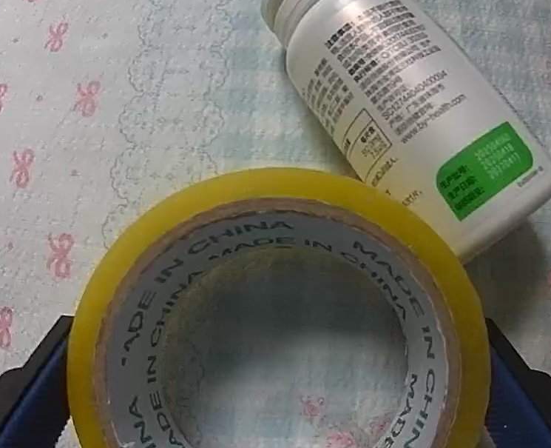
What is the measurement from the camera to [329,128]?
0.131 metres

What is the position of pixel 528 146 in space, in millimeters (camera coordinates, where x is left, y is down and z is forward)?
(-64, -19, 101)

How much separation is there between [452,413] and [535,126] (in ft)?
0.365

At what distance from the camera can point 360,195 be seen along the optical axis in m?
0.101

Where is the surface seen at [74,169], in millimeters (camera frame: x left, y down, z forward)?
(74, -19, 155)

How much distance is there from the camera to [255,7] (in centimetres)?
16.7

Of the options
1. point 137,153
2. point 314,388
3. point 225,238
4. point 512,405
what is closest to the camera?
point 512,405

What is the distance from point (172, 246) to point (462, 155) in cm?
7.2

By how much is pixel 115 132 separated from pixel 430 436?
142 millimetres

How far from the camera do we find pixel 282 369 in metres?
0.135

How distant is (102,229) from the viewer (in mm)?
149

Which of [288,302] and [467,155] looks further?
[288,302]

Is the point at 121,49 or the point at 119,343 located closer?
the point at 119,343

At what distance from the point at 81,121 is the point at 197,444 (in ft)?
0.403

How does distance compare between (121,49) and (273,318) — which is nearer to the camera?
(273,318)

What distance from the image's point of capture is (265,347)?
13.7cm

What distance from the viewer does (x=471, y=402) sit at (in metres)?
0.090

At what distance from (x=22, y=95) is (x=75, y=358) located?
0.125 meters

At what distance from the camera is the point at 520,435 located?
7.8 cm

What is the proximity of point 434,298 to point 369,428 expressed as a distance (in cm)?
5.7

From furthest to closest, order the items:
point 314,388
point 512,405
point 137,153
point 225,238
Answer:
point 137,153, point 314,388, point 225,238, point 512,405

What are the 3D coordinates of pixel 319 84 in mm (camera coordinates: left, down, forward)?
(-13, -39, 125)

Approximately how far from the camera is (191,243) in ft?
0.344
